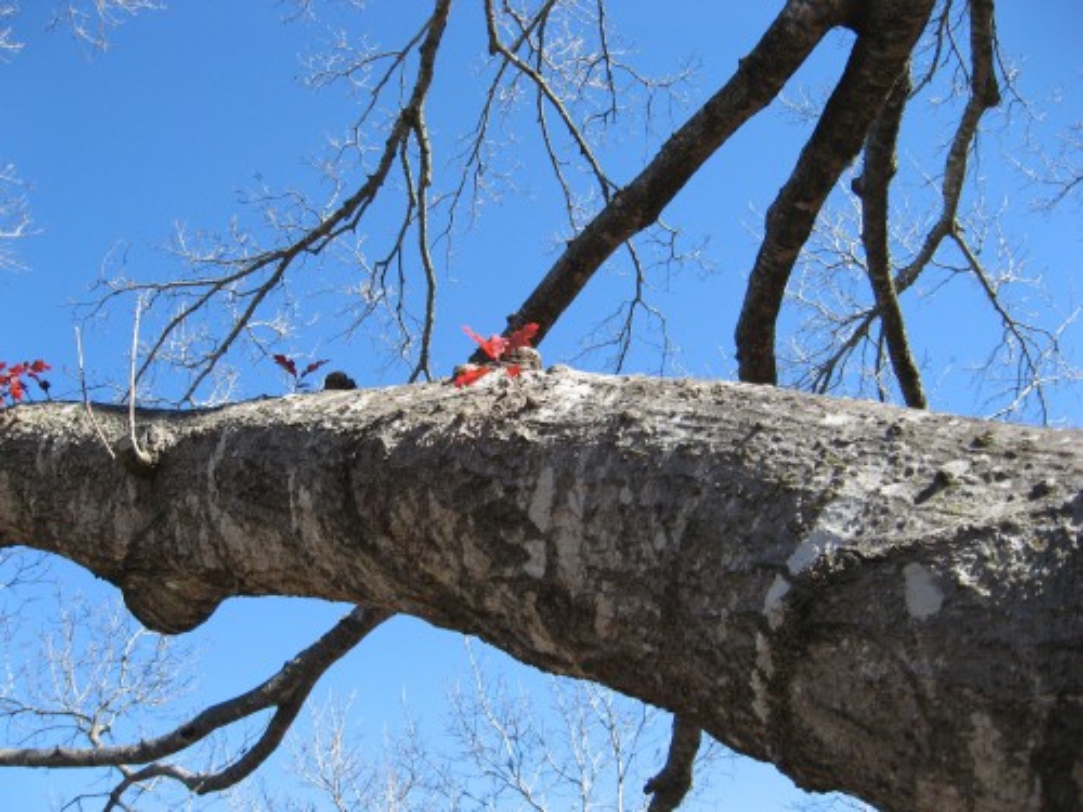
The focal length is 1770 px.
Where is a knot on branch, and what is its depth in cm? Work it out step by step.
Position in the image: (170, 603)
Opposite edges: (124, 596), (217, 607)
Size in the image = √((217 - 124)² + (607 - 596)²) = 94 px
Real size ≈ 12.0 cm
Distance from the camera = focal length · real size / size in the image = 1770 · 12.0 / 94 = 226.0 cm
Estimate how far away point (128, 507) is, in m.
2.213
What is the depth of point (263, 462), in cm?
208.0
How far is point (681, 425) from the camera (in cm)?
181.3
